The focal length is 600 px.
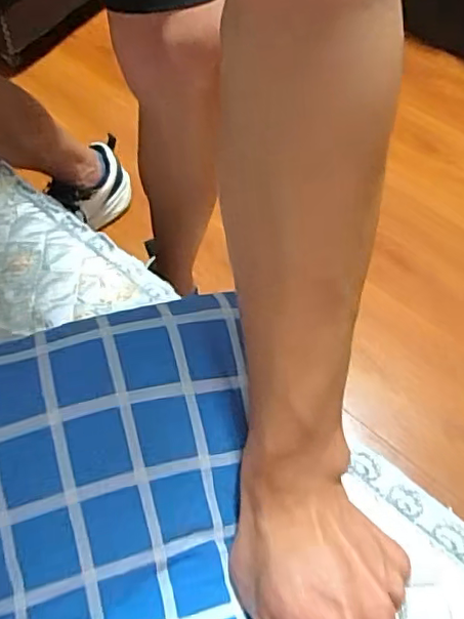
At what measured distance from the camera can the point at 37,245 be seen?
1.558 ft

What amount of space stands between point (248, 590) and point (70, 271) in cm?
27.0

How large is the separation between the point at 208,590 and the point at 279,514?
5.6 cm

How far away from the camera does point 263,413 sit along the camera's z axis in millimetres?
306

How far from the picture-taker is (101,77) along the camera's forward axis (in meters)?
1.211

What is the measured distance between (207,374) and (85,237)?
0.220m

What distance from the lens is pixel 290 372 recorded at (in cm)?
29.4

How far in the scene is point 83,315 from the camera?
0.442 m

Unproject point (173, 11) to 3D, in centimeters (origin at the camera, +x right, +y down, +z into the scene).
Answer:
(-4.3, -21.2, 43.0)

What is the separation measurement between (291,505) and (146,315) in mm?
129

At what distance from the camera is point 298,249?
273 mm

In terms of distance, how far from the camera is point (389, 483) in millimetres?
404

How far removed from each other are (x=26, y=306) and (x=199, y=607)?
9.66 inches

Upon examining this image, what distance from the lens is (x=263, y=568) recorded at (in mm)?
300

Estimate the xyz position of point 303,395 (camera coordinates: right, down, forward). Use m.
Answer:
(0.034, 0.042, 0.296)

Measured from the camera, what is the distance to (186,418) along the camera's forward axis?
319mm

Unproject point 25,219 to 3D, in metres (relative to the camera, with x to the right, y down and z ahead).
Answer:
(-0.173, -0.074, 0.492)

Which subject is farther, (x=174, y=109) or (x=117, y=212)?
(x=117, y=212)

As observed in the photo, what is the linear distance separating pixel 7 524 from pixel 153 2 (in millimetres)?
365
